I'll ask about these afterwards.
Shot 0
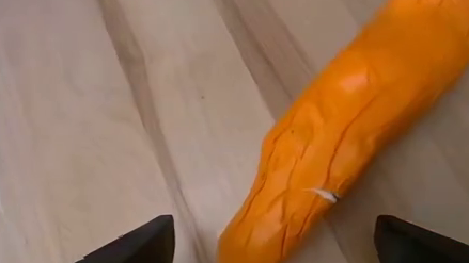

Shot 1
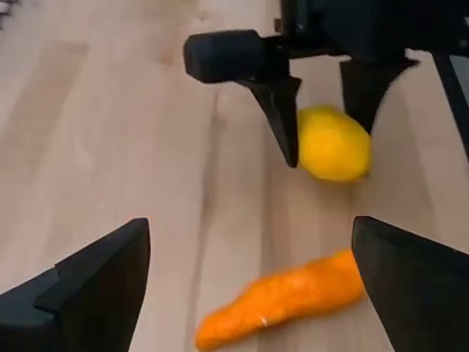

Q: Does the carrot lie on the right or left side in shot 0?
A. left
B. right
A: B. right
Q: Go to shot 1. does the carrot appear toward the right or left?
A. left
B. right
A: B. right
